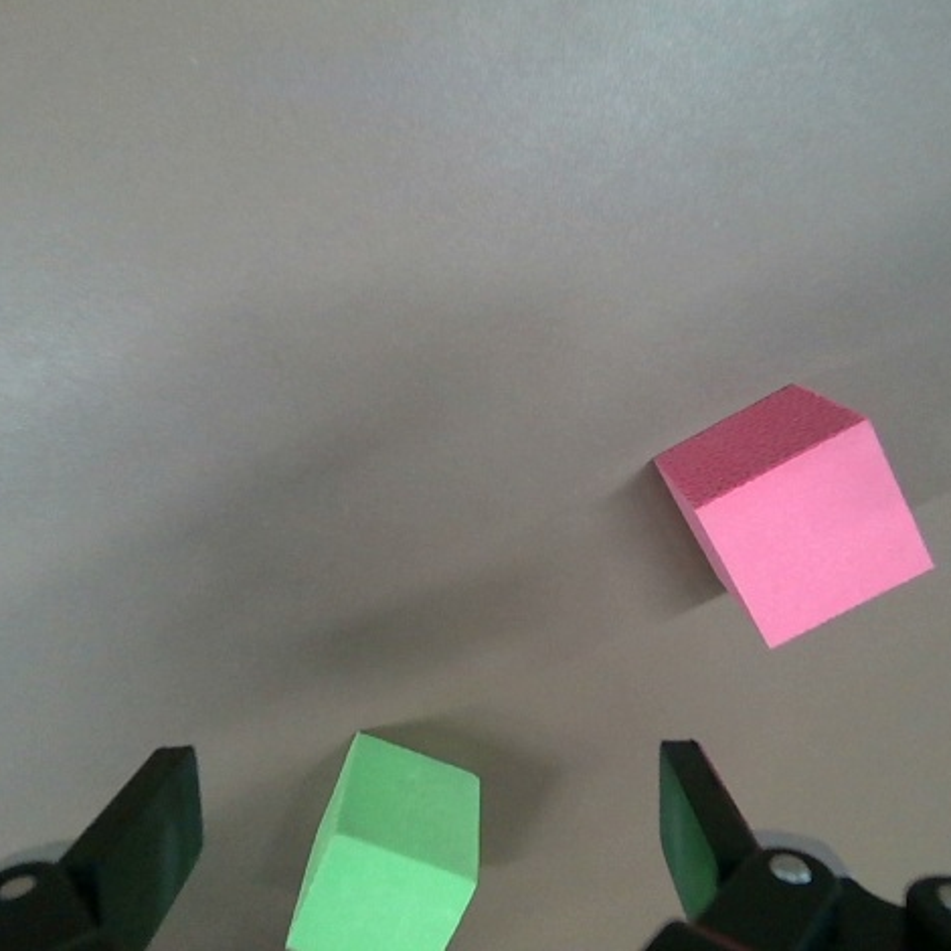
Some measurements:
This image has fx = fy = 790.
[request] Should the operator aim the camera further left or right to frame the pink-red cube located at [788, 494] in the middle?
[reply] right
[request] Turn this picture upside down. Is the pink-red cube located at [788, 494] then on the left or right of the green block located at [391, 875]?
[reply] left
